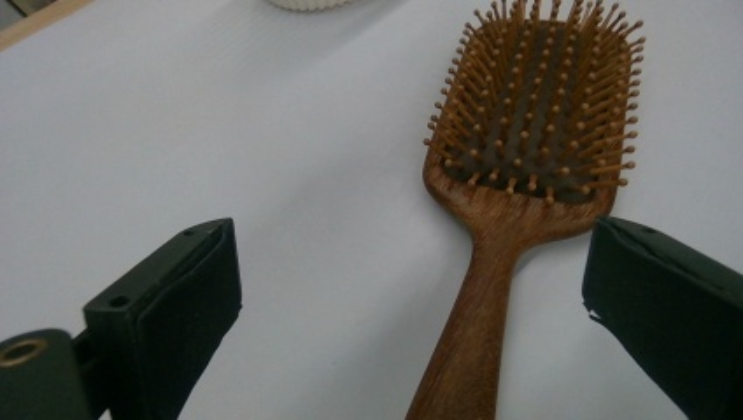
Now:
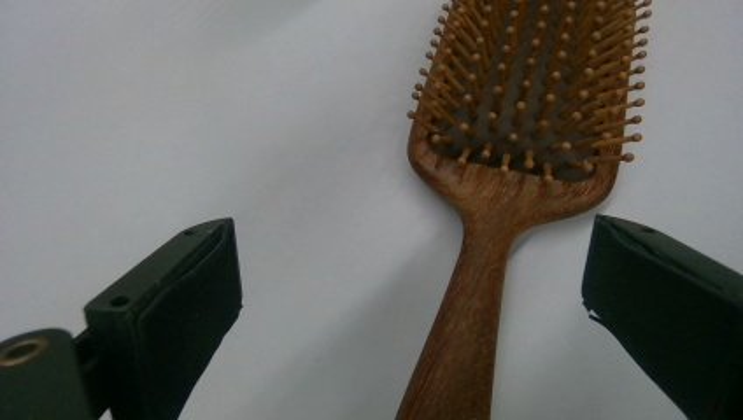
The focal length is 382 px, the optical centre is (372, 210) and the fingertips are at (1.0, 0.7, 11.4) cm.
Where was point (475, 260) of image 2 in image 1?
[482, 272]
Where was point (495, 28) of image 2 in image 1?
[502, 69]
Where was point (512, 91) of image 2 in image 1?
[517, 123]
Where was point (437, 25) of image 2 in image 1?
[451, 65]
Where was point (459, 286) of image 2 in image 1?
[468, 295]
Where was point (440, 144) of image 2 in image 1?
[452, 168]
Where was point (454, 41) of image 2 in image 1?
[466, 79]
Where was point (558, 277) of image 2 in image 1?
[561, 292]
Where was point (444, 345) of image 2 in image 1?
[453, 349]
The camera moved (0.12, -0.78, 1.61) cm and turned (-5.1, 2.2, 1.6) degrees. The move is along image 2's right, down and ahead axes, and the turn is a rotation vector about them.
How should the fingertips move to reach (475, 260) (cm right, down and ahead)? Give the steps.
Match in image 1: (482, 272)
Lens distortion: small
With the camera's turn undone = (482, 272) rotated by (5.1, -2.2, -1.6) degrees = (466, 234)
Disparity in y = 234 - 260 = -26 px
Pixels from centre = 234 - 210 = 24 px
Depth = (focal length * move down - pixels from centre * move ahead) / disparity = (382 * (-0.78) - 24 * 1.61) / (-26) = (-297.96 - 38.64) / (-26) = -336.6 / (-26) = 12.9 cm
Right of the camera = (x - centre x) * depth / focal length = (475 - 372) * 12.9 / 382 = 3.5 cm
Down from the camera = (y - centre y) * depth / focal length = (260 - 210) * 12.9 / 382 = 1.7 cm
Offset = (right, down, depth) - fingertips = (3.5, 1.7, 12.9) - (1.0, 0.7, 11.4) = (2.5, 1.0, 1.5) cm
Is that point where the fingertips would close? maybe
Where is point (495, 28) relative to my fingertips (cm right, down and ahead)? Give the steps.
Match in image 1: (502, 69)
Lens distortion: small
With the camera's turn undone = (502, 69) rotated by (5.1, -2.2, -1.6) degrees = (486, 27)
Disparity in x = 486 - 495 = -9 px, too small to triangulate
Depth ~ 16.2 cm
Right of the camera = (x - centre x) * depth / focal length = (495 - 372) * 16.2 / 382 = 5.2 cm
Down from the camera = (y - centre y) * depth / focal length = (28 - 210) * 16.2 / 382 = -7.7 cm
Offset = (right, down, depth) - fingertips = (5.2, -7.7, 16.2) - (1.0, 0.7, 11.4) = (4.2, -8.4, 4.8) cm
Is that point where the fingertips would close? no
